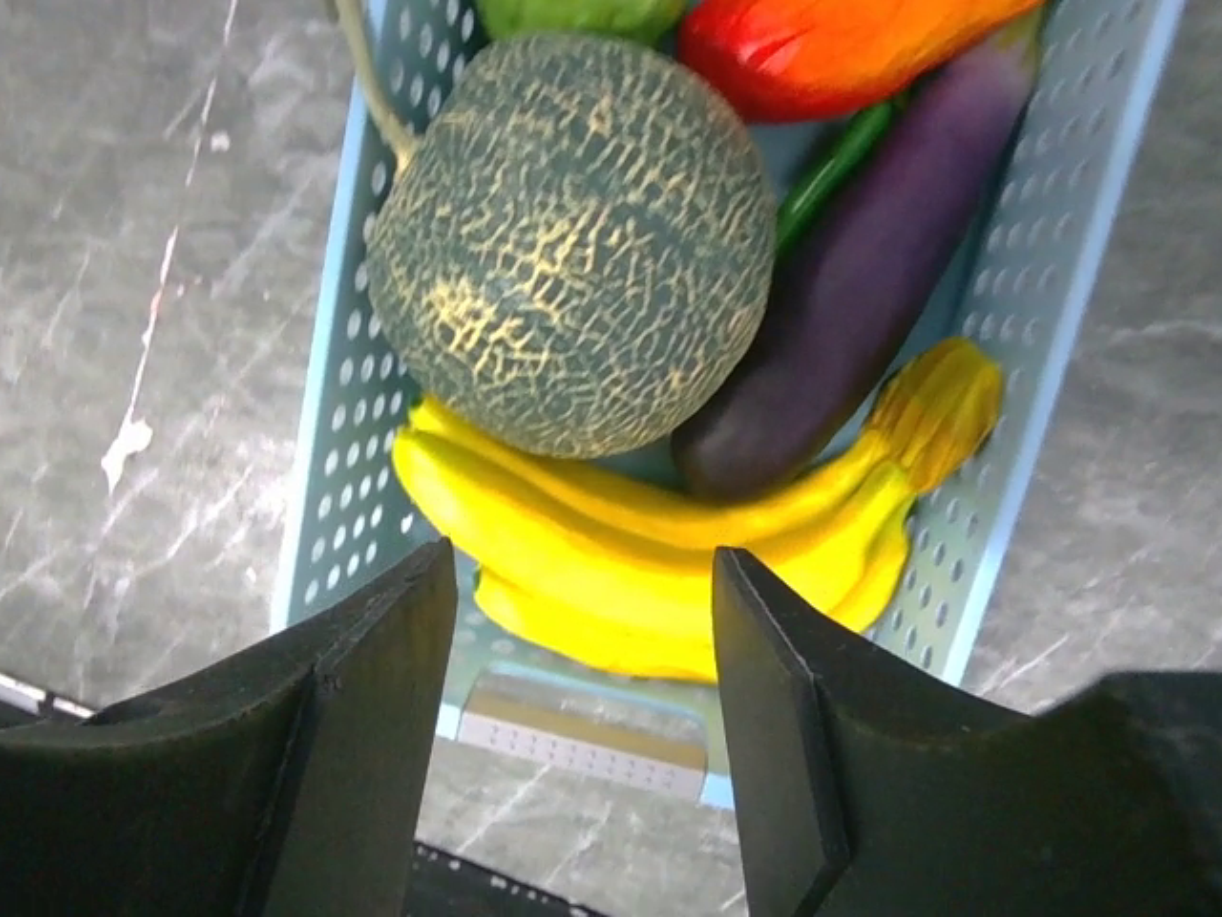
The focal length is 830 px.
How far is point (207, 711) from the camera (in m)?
0.073
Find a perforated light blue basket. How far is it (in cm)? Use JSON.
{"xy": [1009, 300], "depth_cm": 25.9}
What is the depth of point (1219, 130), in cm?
28.9
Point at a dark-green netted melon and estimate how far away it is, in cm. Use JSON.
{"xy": [569, 253], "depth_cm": 19.4}
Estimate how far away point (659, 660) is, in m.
0.280
